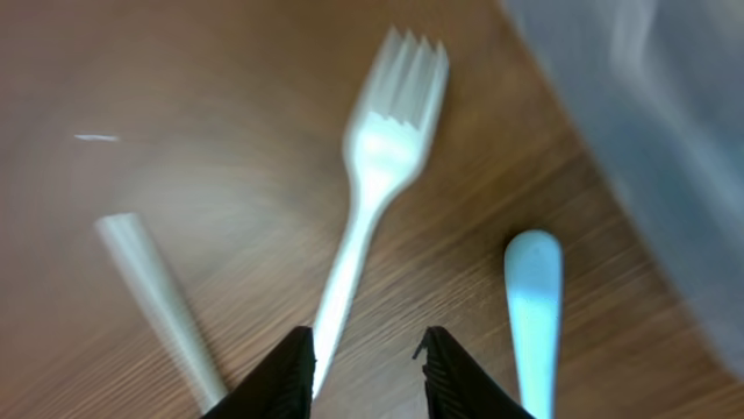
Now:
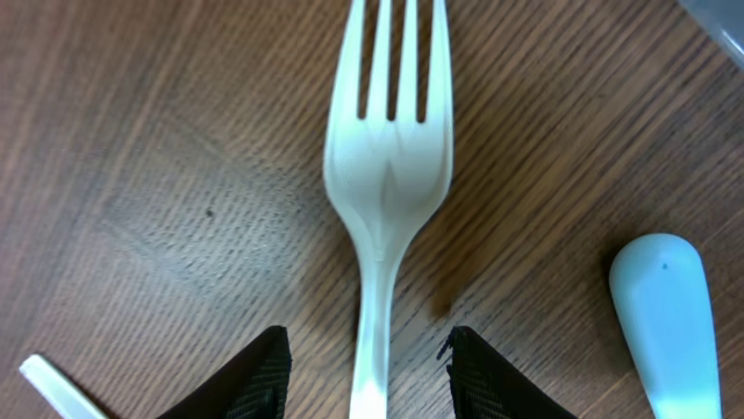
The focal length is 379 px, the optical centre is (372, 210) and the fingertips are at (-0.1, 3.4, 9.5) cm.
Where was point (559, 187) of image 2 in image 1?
[487, 189]
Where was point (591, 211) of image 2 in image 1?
[503, 210]
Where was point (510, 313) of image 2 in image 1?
[441, 263]
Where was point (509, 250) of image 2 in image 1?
[448, 221]
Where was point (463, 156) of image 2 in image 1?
[435, 157]
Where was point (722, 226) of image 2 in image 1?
[582, 238]
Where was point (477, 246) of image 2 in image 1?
[429, 213]
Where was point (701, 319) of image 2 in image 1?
[552, 290]
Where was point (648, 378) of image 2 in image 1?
[514, 324]
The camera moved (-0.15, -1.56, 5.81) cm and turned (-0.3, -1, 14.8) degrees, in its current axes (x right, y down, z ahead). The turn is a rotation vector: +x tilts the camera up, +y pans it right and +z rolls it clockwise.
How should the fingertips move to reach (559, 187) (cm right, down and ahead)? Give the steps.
Same point in image 1: (487, 189)
Lens distortion: small
With the camera's turn undone = (487, 189) rotated by (0.3, 1, -14.8) degrees = (485, 157)
Shift in x = 485 - 559 = -74 px
Pixels from centre = 485 - 372 = 113 px
Depth = (focal length * move right - pixels from centre * move ahead) / shift = (379 * (-0.15) - 113 * 5.81) / (-74) = (-56.85 - 656.53) / (-74) = -713.38 / (-74) = 9.6 cm
Right of the camera = (x - centre x) * depth / focal length = (559 - 372) * 9.6 / 379 = 4.7 cm
Down from the camera = (y - centre y) * depth / focal length = (187 - 210) * 9.6 / 379 = -0.6 cm
Offset = (right, down, depth) - fingertips = (4.7, -0.6, 9.6) - (-0.1, 3.4, 9.5) = (4.8, -4.0, 0.1) cm
Between the fingers? no
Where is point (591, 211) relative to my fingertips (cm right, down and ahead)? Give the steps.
Same point in image 1: (503, 210)
Lens distortion: small
With the camera's turn undone = (503, 210) rotated by (0.3, 1, -14.8) degrees = (506, 174)
Shift in x = 506 - 591 = -85 px
Pixels from centre = 506 - 372 = 134 px
Depth = (focal length * move right - pixels from centre * move ahead) / shift = (379 * (-0.15) - 134 * 5.81) / (-85) = (-56.85 - 778.54) / (-85) = -835.39 / (-85) = 9.8 cm
Right of the camera = (x - centre x) * depth / focal length = (591 - 372) * 9.8 / 379 = 5.7 cm
Down from the camera = (y - centre y) * depth / focal length = (211 - 210) * 9.8 / 379 = 0.0 cm
Offset = (right, down, depth) - fingertips = (5.7, 0.0, 9.8) - (-0.1, 3.4, 9.5) = (5.8, -3.4, 0.3) cm
Between the fingers? no
